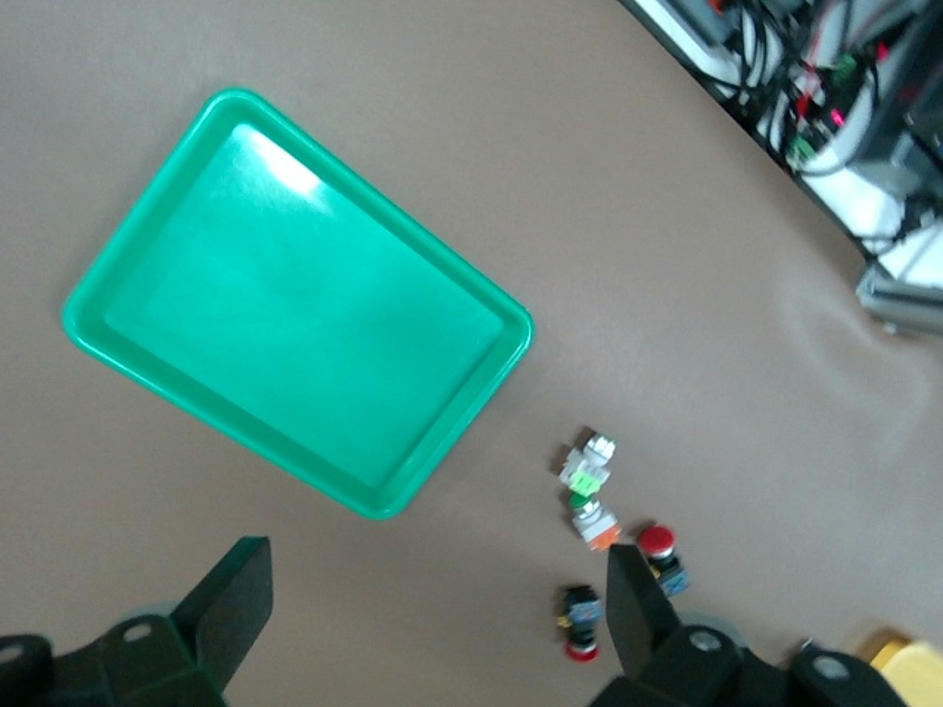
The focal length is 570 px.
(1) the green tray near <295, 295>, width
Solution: About 33.7 centimeters, judging by the image.
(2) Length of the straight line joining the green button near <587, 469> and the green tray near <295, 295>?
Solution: About 33.6 centimeters apart.
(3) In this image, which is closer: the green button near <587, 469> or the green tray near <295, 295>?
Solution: That's the green tray.
